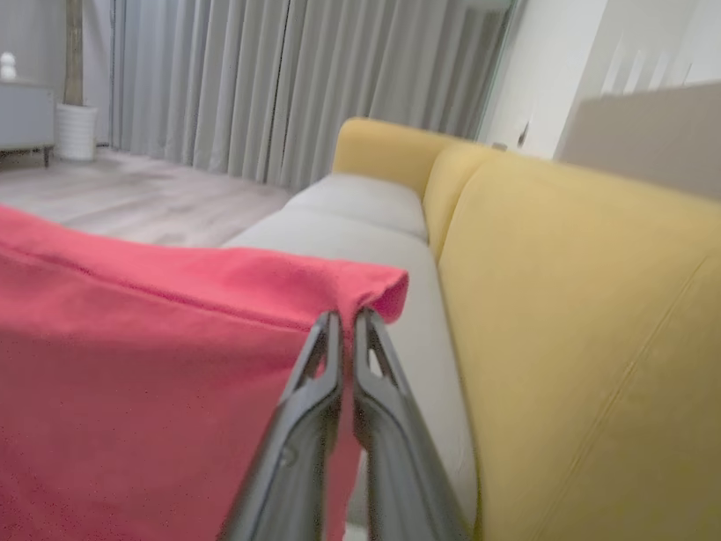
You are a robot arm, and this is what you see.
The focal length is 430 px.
Q1. Can you see a mustard-yellow padded sofa backrest?
A1. yes

